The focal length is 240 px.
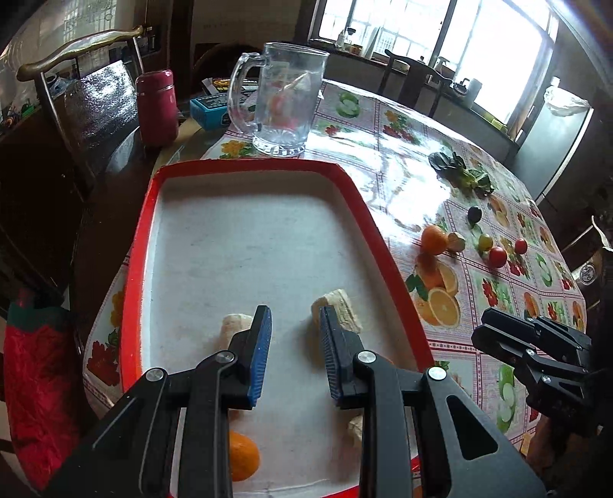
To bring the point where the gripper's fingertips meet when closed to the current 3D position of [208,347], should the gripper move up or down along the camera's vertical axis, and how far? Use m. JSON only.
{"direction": "down", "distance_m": 0.033}

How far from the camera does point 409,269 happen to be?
0.23 meters

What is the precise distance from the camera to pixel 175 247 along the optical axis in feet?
0.62

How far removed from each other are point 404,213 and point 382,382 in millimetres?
260

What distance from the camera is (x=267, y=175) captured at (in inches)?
9.79

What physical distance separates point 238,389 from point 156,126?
0.40 m

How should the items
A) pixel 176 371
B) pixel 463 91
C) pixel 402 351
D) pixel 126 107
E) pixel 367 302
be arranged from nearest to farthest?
pixel 176 371 < pixel 402 351 < pixel 367 302 < pixel 126 107 < pixel 463 91

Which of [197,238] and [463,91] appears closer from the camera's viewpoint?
[197,238]

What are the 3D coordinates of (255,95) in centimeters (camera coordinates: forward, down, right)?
(33.5, -26.5, -6.7)

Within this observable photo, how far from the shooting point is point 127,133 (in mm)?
457

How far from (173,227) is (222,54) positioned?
170.8 centimetres

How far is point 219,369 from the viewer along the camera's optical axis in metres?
0.07

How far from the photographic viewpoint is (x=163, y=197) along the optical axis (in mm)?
211

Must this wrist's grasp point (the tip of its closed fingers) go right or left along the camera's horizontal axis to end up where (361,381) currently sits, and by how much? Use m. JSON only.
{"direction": "right", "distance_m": 0.023}

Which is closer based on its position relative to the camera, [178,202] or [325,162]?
[178,202]

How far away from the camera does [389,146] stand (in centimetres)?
37.8

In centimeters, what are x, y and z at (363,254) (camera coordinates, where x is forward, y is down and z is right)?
(22.0, 0.3, 6.5)

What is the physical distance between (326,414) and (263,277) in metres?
0.12

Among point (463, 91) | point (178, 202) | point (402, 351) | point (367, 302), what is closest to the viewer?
point (402, 351)

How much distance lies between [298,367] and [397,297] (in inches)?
3.84

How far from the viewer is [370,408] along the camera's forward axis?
0.06 meters

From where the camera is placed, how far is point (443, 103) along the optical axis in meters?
1.11

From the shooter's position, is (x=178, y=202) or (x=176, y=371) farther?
(x=178, y=202)

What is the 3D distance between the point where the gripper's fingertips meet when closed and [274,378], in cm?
5.6

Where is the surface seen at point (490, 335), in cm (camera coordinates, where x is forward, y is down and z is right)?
(11.2, 5.7, 13.3)

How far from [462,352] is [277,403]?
0.18 meters

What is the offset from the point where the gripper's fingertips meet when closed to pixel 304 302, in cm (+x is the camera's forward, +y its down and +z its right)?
(5.3, 0.5, 0.8)
